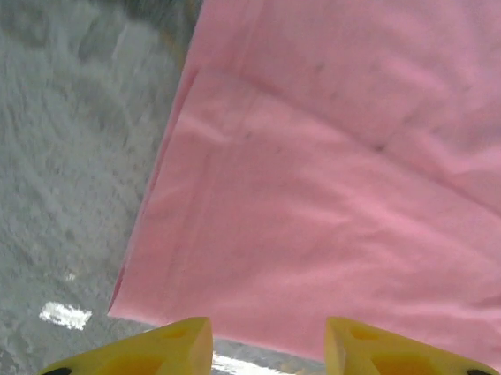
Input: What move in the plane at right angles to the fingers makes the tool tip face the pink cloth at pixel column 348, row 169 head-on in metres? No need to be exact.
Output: Right: 0.04 m; up: 0.02 m
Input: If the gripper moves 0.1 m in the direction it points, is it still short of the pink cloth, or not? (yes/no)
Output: No
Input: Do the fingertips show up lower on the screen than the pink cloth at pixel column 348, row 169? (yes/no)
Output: Yes
